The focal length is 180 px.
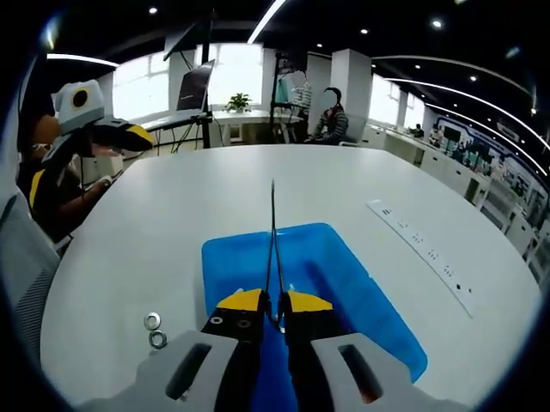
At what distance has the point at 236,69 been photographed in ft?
10.36

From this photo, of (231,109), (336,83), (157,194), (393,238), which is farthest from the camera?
(336,83)

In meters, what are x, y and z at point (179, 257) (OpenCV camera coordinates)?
(-0.114, 0.057, 0.187)

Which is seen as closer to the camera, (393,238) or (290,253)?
(290,253)

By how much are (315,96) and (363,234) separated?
4784 mm

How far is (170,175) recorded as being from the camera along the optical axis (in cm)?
38.3

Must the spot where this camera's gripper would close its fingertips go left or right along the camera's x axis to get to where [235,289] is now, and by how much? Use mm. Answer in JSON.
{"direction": "left", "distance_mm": 42}

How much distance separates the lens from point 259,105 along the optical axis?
3785 mm

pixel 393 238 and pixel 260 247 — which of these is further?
pixel 393 238

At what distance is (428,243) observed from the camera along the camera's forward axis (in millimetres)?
226

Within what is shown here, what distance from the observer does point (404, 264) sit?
0.632ft

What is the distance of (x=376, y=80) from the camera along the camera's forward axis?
139.77 inches

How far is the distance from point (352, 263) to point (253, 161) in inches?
15.73

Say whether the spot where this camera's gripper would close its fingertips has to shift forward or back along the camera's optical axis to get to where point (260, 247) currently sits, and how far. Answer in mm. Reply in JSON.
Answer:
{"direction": "forward", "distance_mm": 36}

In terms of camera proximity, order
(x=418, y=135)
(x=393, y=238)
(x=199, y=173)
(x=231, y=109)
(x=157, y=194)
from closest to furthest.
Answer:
(x=393, y=238) → (x=157, y=194) → (x=199, y=173) → (x=231, y=109) → (x=418, y=135)

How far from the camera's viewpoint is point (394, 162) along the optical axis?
2.123ft

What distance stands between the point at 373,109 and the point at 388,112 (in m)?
0.72

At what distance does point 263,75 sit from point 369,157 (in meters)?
4.10

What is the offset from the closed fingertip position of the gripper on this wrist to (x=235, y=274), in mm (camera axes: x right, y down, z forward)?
(-42, 0, 38)

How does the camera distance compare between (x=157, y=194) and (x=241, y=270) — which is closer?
(x=241, y=270)

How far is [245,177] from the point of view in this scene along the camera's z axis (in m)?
0.39

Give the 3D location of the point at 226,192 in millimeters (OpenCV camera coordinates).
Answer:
(-91, -31, 322)

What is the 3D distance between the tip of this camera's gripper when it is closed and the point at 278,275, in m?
0.05

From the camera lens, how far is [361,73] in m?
2.89

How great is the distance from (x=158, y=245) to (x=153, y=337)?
0.415 feet

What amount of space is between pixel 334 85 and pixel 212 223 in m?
4.53

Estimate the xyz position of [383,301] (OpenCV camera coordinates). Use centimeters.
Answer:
(7.8, 6.7, 10.2)
